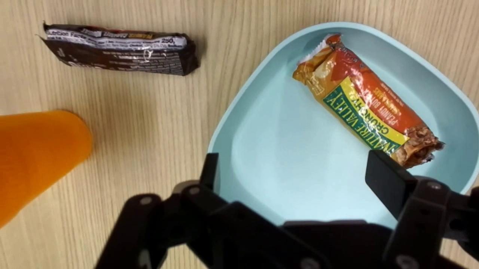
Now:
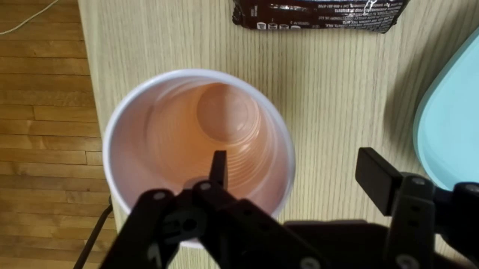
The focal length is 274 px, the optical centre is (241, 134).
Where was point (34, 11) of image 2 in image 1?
hidden
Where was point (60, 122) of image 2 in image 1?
hidden
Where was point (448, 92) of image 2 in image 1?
[255, 130]
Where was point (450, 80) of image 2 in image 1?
[255, 119]
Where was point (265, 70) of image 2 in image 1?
[93, 101]
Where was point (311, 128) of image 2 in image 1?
[139, 155]
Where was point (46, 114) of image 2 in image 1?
hidden
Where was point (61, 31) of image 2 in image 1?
hidden
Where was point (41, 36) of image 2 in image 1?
hidden
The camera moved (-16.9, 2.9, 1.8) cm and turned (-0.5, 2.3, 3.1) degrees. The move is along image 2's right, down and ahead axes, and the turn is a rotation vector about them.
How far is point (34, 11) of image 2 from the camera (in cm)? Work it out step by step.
Same point in image 1: hidden, so can't triangulate
Depth ~ 100.9 cm
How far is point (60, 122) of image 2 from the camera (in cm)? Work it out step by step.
Same point in image 1: hidden, so can't triangulate
Depth ~ 112.9 cm
